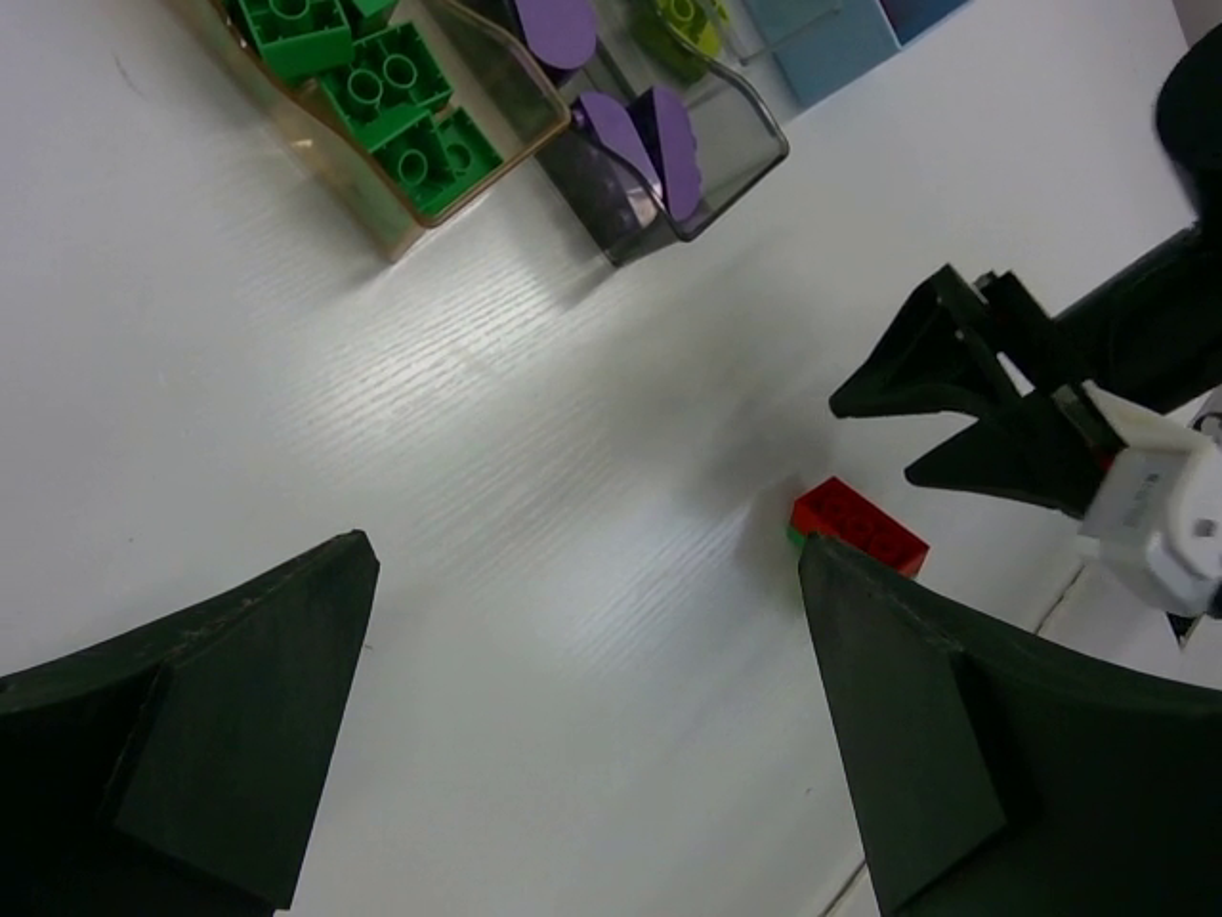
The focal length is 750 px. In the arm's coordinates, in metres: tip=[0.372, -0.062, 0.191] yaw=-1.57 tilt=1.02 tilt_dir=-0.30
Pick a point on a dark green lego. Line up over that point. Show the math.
Dark green lego: pixel (392, 81)
Spot straight below the gripper: (408, 537)
Error right in the image ~ -0.016 m
Error up in the image ~ 0.181 m
Image right, in the arm's axes = (cos(yaw), sin(yaw)) = (cos(-1.57), sin(-1.57)) = (0.001, -1.000)
Image up, in the arm's axes = (-sin(yaw), cos(yaw)) = (1.000, 0.001)
Move = error right * image right + error up * image up = -0.016 * (0.001, -1.000) + 0.181 * (1.000, 0.001) = (0.181, 0.016) m
New position = tip + move = (0.372, -0.062) + (0.181, 0.016) = (0.553, -0.046) m
Distance to move = sqrt(0.181**2 + 0.016**2) = 0.182 m
Already lined up (within 0.02 m)? 0.182 >= 0.02, so no
